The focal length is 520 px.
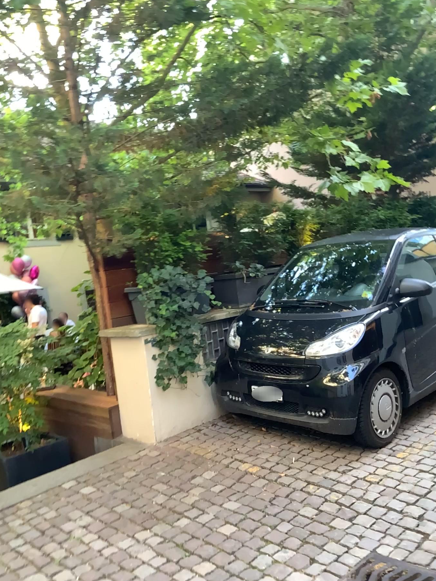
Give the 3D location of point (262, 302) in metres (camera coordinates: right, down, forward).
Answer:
(0.40, 0.11, 4.63)

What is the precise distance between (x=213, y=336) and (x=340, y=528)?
2.32 meters

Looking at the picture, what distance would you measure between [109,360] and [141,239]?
1.12m

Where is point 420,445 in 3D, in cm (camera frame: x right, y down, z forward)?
(139, 107, 360)

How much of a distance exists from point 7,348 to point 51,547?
2.13 metres

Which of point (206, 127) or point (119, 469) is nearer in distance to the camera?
point (119, 469)

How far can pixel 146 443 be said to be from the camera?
4.22 meters

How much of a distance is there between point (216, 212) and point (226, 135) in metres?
0.73

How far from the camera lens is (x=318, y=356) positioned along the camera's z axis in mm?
3589

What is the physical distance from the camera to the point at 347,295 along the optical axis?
13.6 feet

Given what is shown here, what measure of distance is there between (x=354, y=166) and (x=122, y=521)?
3421mm

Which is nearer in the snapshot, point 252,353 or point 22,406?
point 252,353

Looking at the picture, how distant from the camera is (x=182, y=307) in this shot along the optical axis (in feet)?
14.4

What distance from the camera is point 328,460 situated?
3522mm

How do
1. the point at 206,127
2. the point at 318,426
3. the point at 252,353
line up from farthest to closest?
the point at 206,127 → the point at 252,353 → the point at 318,426

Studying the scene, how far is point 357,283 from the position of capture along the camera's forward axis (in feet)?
13.9

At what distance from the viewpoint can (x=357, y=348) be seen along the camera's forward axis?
3667 millimetres

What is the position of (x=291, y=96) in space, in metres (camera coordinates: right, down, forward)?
(0.63, -1.66, 4.40)

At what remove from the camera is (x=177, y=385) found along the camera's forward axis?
436 cm

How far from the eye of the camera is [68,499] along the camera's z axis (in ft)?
11.0

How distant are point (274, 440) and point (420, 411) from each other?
1231mm

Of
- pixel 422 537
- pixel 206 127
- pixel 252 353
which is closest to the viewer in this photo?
pixel 422 537
